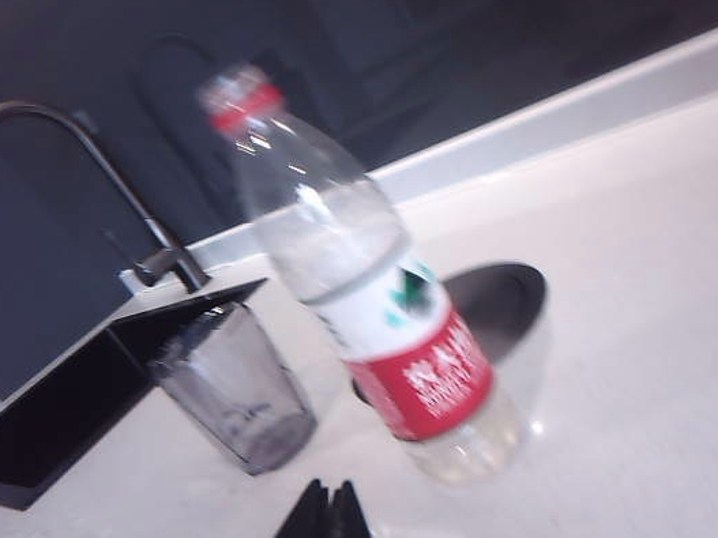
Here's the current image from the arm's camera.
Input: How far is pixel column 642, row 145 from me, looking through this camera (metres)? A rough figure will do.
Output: approximately 0.57 m
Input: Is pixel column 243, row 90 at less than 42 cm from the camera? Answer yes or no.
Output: yes
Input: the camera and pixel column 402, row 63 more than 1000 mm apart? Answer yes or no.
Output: no
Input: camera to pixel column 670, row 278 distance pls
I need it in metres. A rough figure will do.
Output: approximately 0.37 m
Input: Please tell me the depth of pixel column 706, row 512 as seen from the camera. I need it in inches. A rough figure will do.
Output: approximately 9 in
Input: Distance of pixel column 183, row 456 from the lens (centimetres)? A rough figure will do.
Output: approximately 54 cm
